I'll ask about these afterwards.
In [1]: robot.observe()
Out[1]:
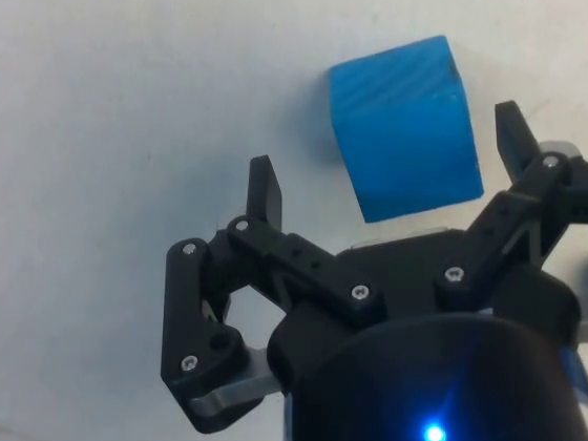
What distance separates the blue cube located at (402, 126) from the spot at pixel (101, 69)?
14 cm
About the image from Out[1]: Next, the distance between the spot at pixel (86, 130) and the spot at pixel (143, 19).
6 cm
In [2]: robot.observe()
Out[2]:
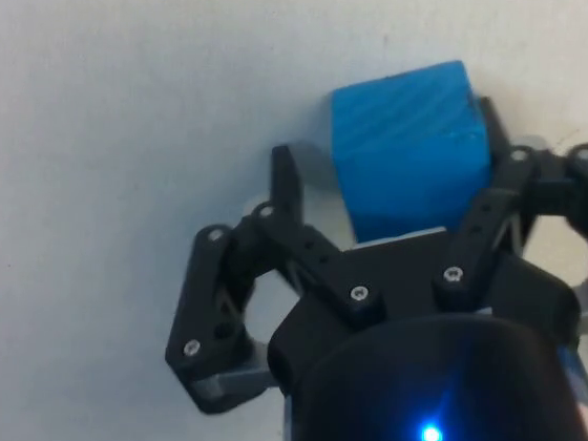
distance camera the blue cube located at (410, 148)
20 cm
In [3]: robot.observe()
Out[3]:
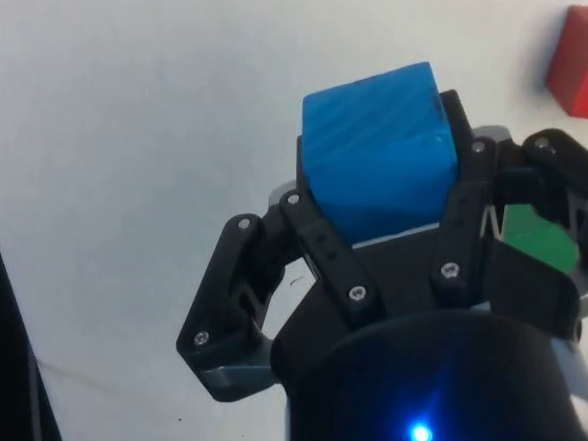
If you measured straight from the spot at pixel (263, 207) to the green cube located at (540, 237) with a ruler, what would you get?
20 cm
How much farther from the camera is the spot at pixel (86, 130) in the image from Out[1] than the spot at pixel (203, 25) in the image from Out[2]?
7 cm
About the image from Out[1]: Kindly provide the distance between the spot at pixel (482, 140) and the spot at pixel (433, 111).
7 cm
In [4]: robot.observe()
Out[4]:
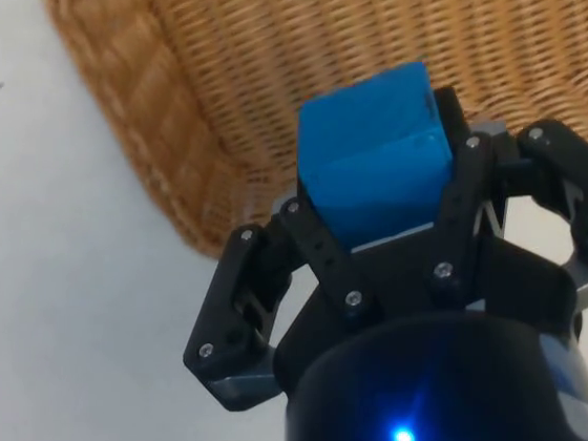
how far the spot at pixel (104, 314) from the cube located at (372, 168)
35 cm
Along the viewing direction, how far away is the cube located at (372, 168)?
18 cm
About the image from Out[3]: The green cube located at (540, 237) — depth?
42 cm
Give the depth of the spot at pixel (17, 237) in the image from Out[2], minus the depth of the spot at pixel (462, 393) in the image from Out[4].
20 cm
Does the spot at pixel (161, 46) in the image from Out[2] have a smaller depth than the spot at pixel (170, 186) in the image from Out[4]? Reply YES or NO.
YES
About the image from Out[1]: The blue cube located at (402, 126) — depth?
23 cm
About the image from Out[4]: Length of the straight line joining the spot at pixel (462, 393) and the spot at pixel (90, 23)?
26 cm
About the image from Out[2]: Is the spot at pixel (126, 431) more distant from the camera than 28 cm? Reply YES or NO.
YES
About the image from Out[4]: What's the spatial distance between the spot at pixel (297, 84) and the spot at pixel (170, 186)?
9 cm
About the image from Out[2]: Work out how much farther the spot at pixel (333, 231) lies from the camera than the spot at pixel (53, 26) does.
5 cm
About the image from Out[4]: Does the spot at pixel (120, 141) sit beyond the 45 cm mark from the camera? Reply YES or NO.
NO
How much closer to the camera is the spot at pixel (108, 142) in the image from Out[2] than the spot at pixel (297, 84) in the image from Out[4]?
9 cm
